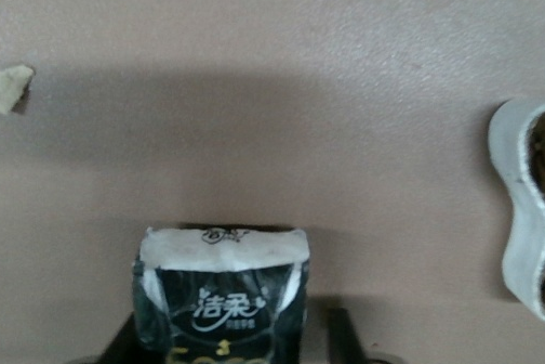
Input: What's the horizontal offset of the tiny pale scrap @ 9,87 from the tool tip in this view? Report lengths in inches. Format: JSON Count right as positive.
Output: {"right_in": -3.0}
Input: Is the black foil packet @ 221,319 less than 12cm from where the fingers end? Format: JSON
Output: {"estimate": true}
